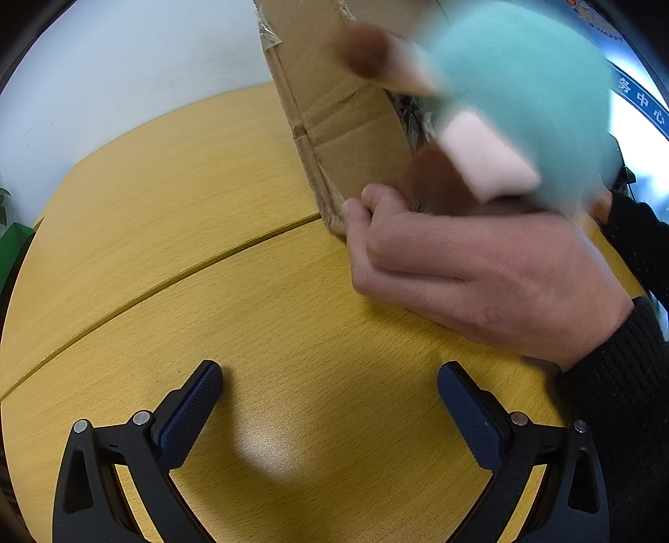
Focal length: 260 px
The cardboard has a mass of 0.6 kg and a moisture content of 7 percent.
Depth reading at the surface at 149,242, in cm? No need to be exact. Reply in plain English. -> The distance from the camera to the surface at 149,242 comes out to 18 cm.
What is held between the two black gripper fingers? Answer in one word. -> Nothing
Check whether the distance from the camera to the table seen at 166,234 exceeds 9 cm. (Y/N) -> Y.
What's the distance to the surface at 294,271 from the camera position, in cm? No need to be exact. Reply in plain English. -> Measured from the camera, the surface at 294,271 is 16 cm away.
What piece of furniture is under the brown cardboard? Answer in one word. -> Table
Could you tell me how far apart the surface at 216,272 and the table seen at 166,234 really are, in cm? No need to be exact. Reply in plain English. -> Taking depth into account, the surface at 216,272 and the table seen at 166,234 are 8 cm apart.
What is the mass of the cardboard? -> The cardboard has a mass of 0.6 kg.
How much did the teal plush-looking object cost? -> The photo doesn't show its price, so I can't tell.
